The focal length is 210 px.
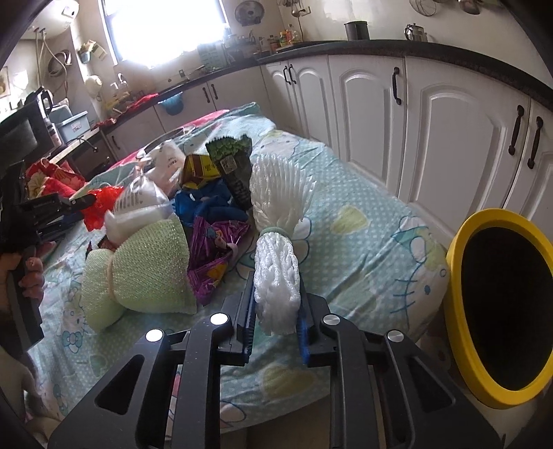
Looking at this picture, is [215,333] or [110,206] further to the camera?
[110,206]

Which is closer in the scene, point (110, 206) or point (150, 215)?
point (150, 215)

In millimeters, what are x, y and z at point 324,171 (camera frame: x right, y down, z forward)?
(58, -65, 238)

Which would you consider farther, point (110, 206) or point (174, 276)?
point (110, 206)

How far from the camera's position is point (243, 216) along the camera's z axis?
0.196m

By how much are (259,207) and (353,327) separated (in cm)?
10.3

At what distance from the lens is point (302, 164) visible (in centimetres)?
25.6

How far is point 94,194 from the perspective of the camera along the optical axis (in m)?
0.208

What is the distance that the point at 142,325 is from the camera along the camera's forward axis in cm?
14.0

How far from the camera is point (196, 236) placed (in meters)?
0.151

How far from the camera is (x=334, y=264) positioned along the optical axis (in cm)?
15.0

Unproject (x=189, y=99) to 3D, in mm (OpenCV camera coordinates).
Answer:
(-613, -917, 1237)

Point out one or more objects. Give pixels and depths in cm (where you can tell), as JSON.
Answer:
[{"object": "yellow-rimmed bin", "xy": [460, 311]}, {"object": "white foam net", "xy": [277, 276]}, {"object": "bed", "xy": [363, 242], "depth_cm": 15.8}]

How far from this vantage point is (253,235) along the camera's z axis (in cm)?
19.3

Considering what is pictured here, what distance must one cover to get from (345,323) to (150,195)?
0.201 meters

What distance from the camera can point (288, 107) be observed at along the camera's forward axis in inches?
50.54

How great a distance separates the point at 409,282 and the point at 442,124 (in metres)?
0.573

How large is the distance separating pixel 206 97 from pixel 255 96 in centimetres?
37.9
